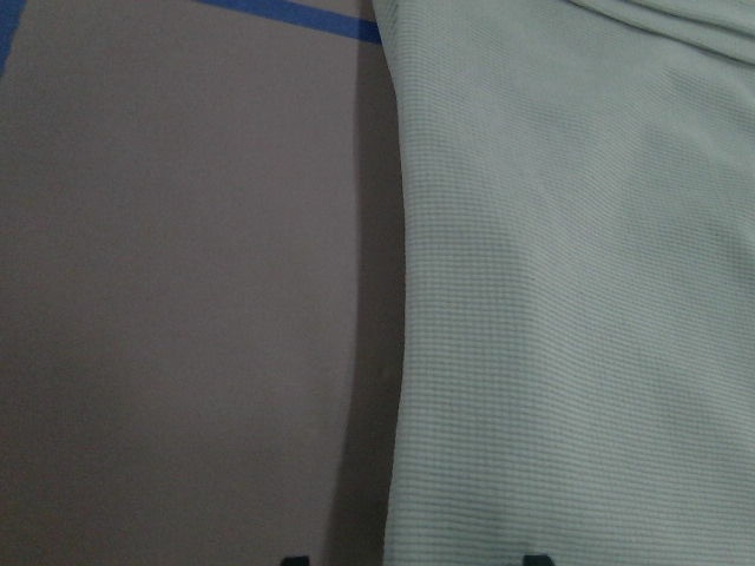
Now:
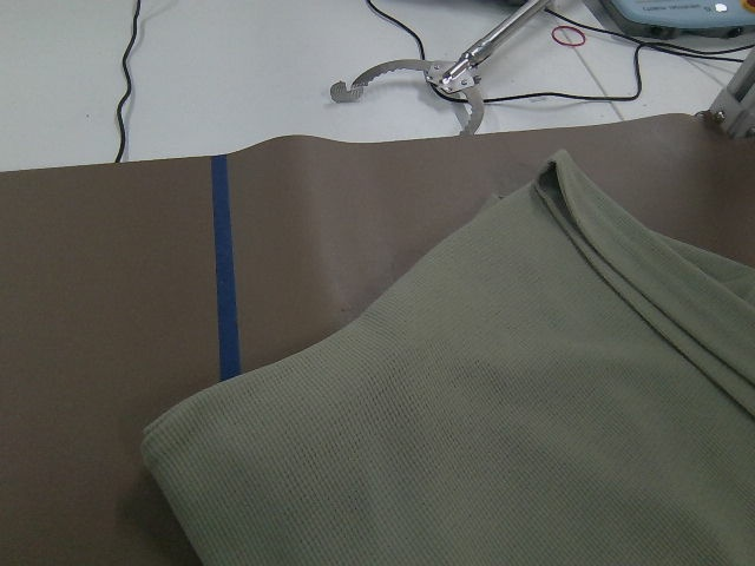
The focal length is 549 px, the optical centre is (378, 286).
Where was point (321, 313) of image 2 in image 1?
out of view
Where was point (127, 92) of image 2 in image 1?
out of view
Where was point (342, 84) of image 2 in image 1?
out of view
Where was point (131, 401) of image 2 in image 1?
out of view
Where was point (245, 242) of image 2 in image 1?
out of view
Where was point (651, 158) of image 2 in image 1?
out of view
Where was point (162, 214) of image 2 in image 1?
out of view
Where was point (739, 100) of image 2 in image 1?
out of view
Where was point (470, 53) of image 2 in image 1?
out of view
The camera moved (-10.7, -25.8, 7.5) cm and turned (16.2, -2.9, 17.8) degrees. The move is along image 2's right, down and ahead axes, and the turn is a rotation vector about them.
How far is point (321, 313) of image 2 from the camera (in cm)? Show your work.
Match in image 1: out of view, so can't triangulate
Estimated depth ≈ 30.1 cm
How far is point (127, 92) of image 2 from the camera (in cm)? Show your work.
Match in image 1: out of view, so can't triangulate
Estimated depth ≈ 55.0 cm
